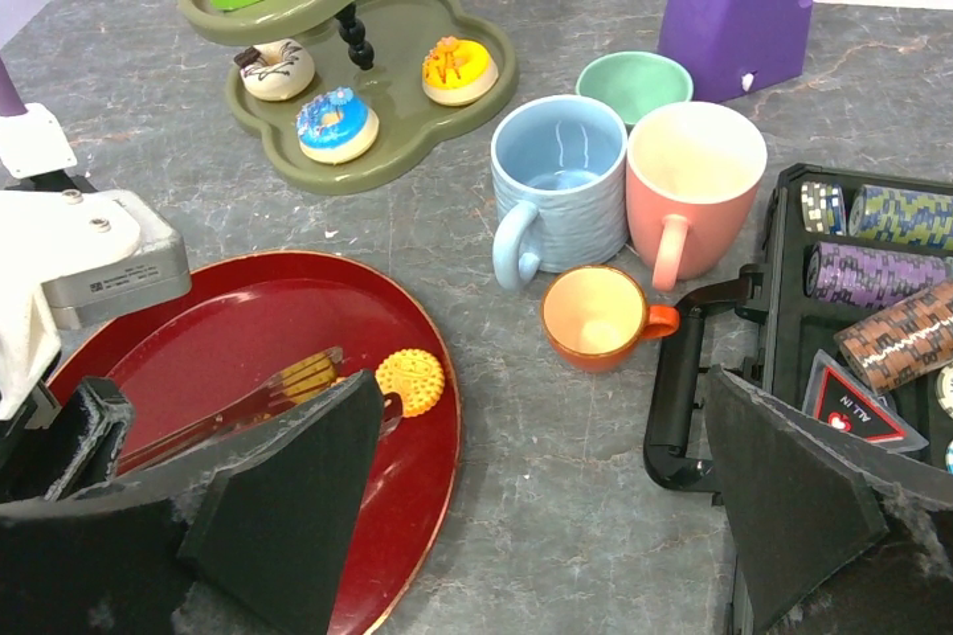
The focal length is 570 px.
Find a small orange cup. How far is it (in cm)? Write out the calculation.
Location: (597, 312)
Edges: (550, 343), (641, 288)
Span in the image = √((641 - 550)² + (343 - 288)²) = 106 px
True span ≈ 6.5 cm
Distance from the camera = focal length × true span / span in the image = 570 × 6.5 / 106 = 35.0 cm
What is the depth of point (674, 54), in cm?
49.2
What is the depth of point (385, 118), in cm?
51.4
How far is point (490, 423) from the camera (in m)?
0.376
